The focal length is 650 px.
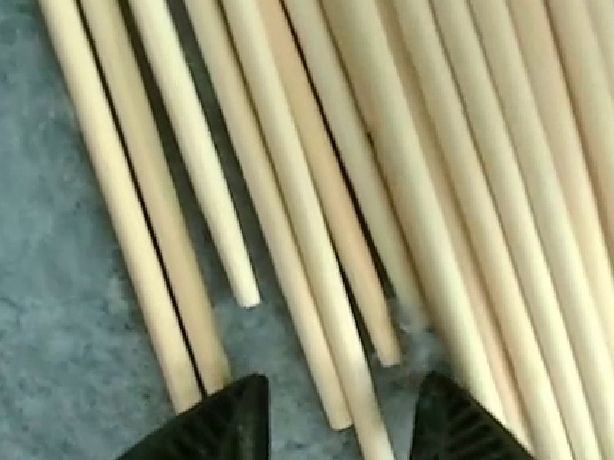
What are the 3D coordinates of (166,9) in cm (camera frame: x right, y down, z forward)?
(-2.4, -3.7, 11.4)

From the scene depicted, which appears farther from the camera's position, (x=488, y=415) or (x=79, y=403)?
(x=79, y=403)

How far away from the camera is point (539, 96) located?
116 millimetres

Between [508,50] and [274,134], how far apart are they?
0.139ft

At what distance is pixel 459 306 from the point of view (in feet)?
0.390

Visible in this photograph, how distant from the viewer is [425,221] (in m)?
0.119

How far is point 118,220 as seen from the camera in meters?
0.118

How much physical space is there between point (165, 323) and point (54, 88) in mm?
46

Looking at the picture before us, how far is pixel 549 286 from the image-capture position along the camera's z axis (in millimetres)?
120

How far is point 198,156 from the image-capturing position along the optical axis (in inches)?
4.62

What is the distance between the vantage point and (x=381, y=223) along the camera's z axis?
4.72 inches

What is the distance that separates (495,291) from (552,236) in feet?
0.046

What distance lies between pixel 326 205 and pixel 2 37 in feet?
0.209

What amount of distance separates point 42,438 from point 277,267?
0.059 meters

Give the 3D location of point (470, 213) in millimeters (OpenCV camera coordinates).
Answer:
(30, -3, 118)

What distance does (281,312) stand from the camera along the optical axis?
0.126 m

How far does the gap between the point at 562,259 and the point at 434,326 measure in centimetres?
2.6

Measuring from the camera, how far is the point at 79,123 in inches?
4.64

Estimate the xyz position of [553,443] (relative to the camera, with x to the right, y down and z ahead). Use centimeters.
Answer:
(4.7, 4.0, 12.2)
